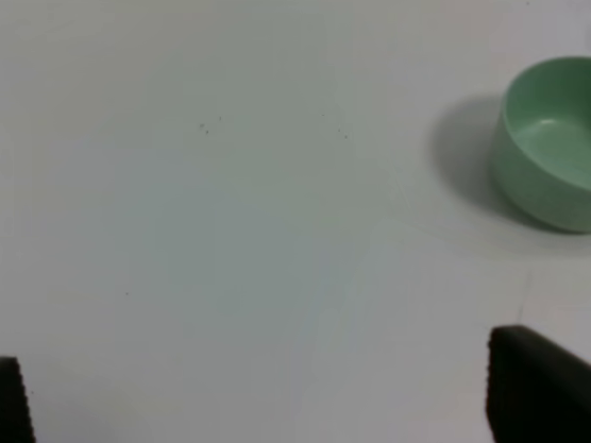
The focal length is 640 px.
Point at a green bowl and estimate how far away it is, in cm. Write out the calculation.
Location: (549, 148)
Edge pixels: (540, 63), (540, 222)
Span in pixels = 222 - 63 = 159 px
True span ≈ 10.6 cm
Distance from the camera = focal length · true span / span in pixels = 640 · 10.6 / 159 = 42.7 cm
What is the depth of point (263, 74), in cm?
51.1
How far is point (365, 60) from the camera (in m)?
0.523
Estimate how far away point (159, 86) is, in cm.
50.1
